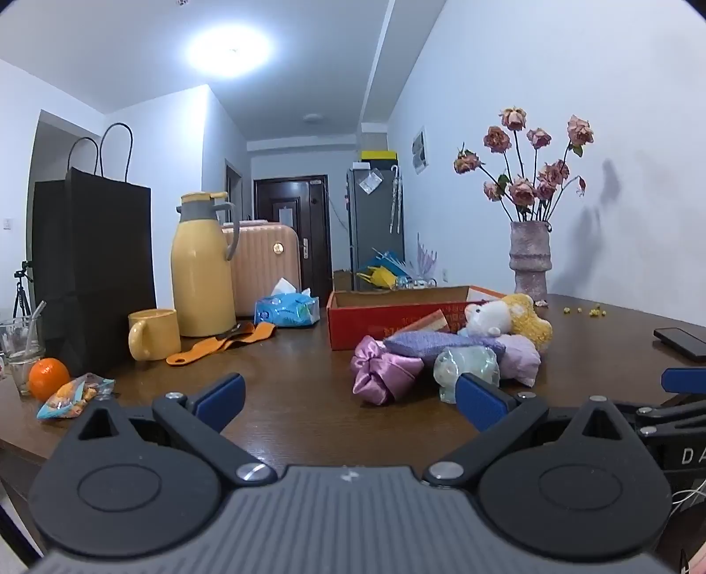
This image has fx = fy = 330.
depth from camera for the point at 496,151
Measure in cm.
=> That's 76.6 centimetres.
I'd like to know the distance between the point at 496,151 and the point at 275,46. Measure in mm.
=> Estimated: 2453 millimetres.
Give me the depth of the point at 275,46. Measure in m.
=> Looks like 2.167 metres.
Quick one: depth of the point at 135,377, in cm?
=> Close to 40.6 centimetres.
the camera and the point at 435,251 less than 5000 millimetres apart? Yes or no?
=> yes
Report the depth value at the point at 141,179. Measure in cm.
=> Close to 264.6 centimetres.
